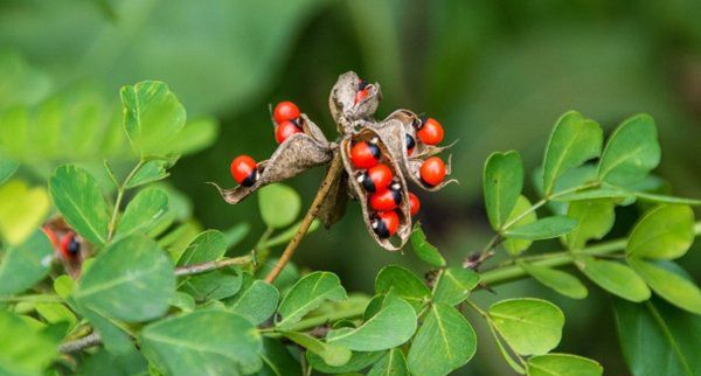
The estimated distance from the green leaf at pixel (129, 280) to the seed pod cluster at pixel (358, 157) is 6.1 cm.
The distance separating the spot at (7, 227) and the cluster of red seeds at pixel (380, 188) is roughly 8.5 cm.
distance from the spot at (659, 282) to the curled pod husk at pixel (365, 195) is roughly 9.1 cm
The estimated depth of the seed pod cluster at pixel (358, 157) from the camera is 29.8 cm.
